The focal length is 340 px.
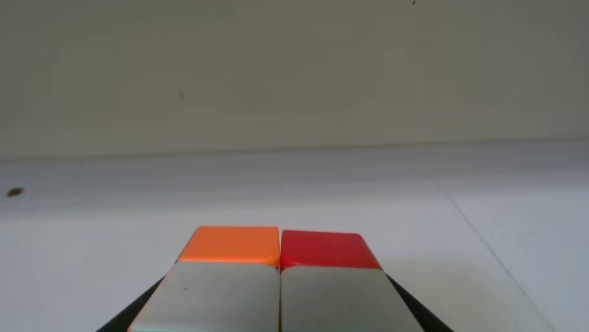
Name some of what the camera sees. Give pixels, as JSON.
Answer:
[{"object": "colour cube", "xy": [278, 292]}]

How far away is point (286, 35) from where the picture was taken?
0.216m

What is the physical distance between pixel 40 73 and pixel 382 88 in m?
0.227

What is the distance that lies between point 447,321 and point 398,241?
0.164 ft

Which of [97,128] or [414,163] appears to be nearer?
[97,128]

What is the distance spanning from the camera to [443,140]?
0.278m

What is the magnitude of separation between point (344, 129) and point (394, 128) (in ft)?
0.129

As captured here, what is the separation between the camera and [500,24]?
0.234 meters

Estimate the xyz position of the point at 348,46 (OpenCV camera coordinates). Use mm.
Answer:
(35, -79, 225)

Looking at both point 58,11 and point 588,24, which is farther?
point 588,24

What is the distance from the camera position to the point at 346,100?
24.5 cm

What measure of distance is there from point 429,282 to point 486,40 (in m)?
0.174

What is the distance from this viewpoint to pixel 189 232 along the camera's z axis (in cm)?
18.8

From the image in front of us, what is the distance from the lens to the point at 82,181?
0.226 m

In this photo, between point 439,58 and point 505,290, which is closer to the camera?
point 505,290

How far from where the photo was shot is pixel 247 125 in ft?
0.801

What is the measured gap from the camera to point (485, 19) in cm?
23.0

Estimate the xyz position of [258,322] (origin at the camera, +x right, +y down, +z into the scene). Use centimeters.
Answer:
(-0.6, 2.8, 6.0)
